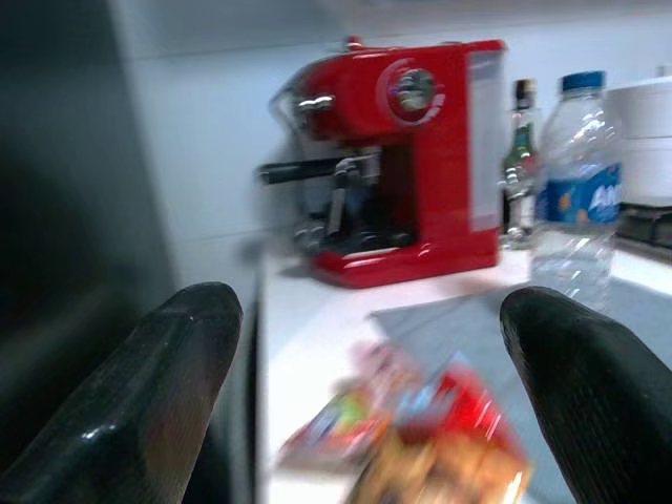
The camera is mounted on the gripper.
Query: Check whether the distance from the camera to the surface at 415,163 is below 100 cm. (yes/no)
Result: yes
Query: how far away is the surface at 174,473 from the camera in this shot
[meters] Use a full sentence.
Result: The z-distance from the camera to the surface at 174,473 is 0.068 m.
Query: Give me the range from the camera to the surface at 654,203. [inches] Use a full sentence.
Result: The camera sees the surface at 654,203 at a depth of 23.4 in.
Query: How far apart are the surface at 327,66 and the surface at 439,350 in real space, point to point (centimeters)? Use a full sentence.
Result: Measured point to point, the surface at 327,66 and the surface at 439,350 are 34.4 cm apart.
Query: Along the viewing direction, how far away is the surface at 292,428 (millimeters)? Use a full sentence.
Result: The estimated depth of the surface at 292,428 from the camera is 288 mm.
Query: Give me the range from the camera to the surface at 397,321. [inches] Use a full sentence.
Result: From the lens, the surface at 397,321 is about 17.0 in away.
